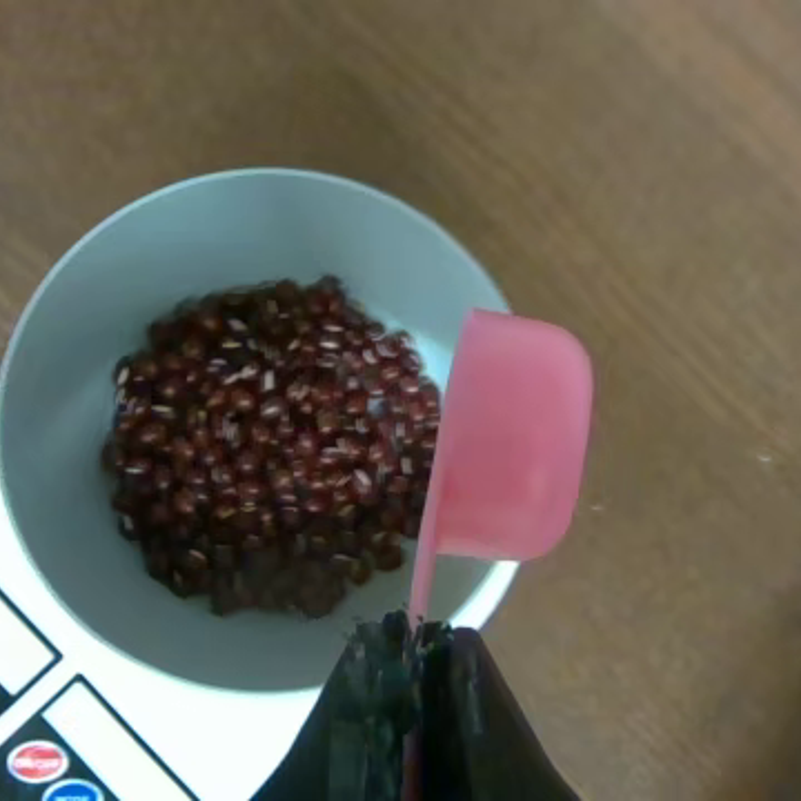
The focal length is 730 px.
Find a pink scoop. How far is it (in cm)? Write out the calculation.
Position in the image: (517, 401)
Edge pixels: (434, 462), (576, 488)
Apparent span = √((576 - 434)² + (488 - 462)²) = 144 px
Actual span ≈ 2.4 cm
Depth = focal length × actual span / apparent span = 730 × 2.4 / 144 = 12.2 cm
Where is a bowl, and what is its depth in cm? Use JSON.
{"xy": [245, 225], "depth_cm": 18.5}
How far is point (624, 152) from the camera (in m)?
0.29
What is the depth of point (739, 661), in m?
0.26
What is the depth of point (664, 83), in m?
0.31
